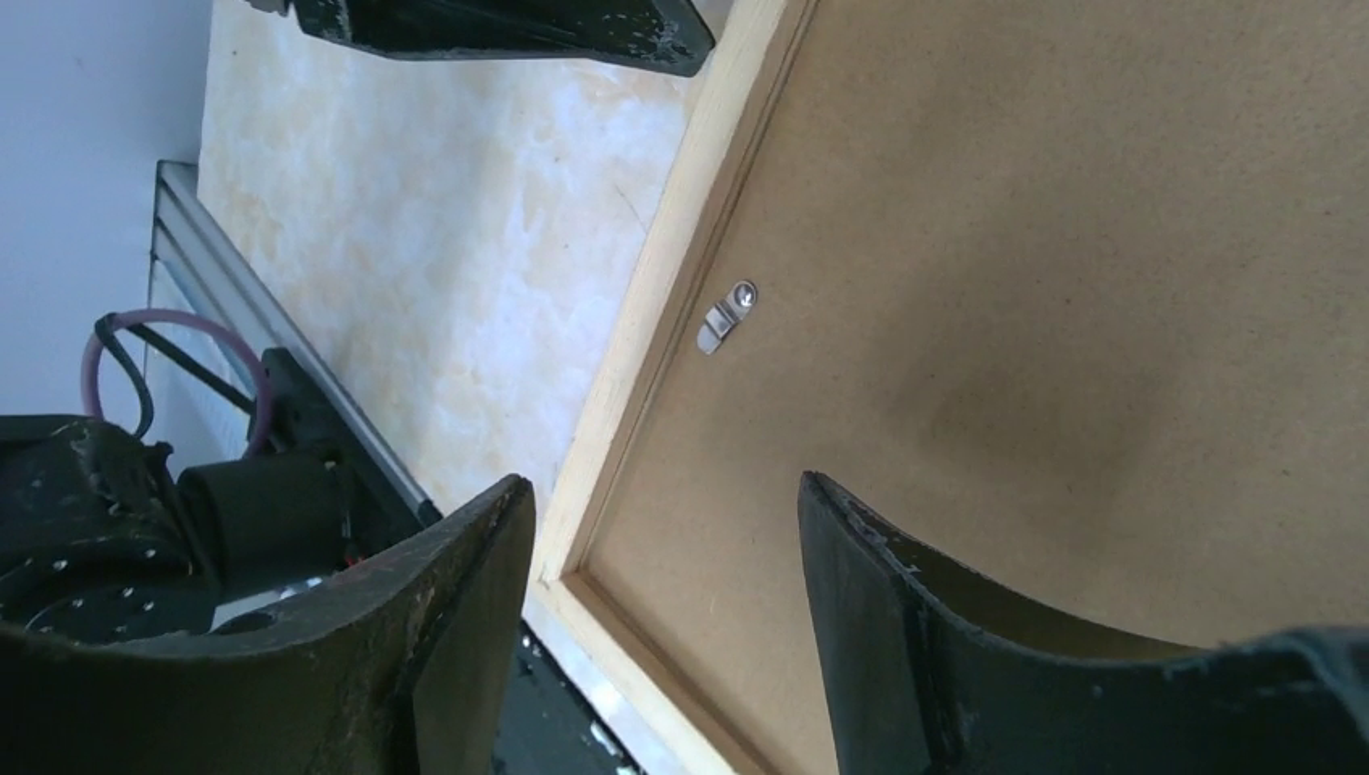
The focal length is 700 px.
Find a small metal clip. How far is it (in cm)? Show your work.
Pixel: (728, 310)
Opposite edges: (698, 345), (753, 283)
Size in the image = √((753 − 698)² + (345 − 283)²) = 83 px
Actual size ≈ 2.3 cm
Distance = focal length × actual size / size in the image = 700 × 2.3 / 83 = 19.4 cm
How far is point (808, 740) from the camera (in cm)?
18.4
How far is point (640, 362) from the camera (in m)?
0.192
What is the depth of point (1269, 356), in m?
0.116
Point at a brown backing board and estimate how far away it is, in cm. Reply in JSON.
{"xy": [1048, 230], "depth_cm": 13.4}
